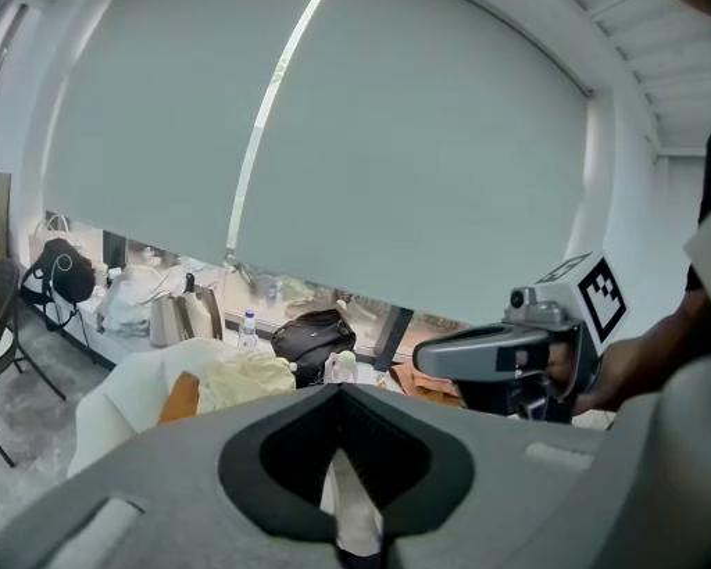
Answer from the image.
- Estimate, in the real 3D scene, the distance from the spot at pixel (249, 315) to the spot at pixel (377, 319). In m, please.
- Close to 0.686 m.
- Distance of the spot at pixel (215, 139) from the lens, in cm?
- The camera is 65.2 cm from the spot at pixel (215, 139).
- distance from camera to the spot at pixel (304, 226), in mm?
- I'd estimate 805 mm.
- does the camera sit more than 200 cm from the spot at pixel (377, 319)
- no
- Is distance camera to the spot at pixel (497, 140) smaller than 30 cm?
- no
